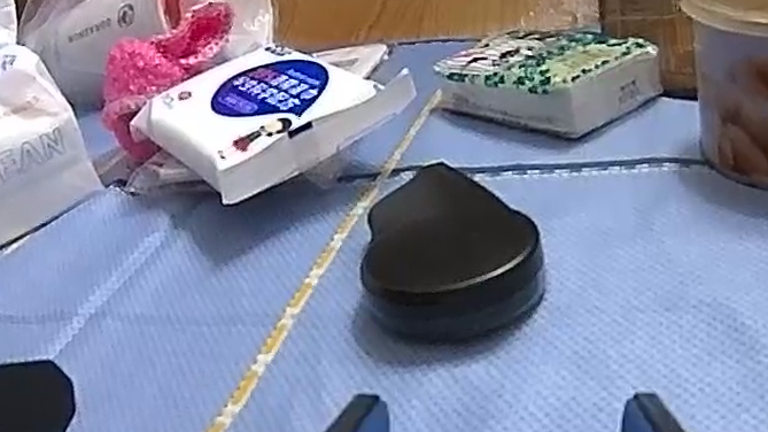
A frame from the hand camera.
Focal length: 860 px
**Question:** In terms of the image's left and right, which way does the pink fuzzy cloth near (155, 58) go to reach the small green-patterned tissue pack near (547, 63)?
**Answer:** right

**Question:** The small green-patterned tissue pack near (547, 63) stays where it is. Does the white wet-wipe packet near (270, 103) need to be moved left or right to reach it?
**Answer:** right

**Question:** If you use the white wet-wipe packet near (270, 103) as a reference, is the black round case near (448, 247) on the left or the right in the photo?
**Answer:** right

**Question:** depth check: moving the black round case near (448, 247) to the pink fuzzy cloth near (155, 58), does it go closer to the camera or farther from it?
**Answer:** farther

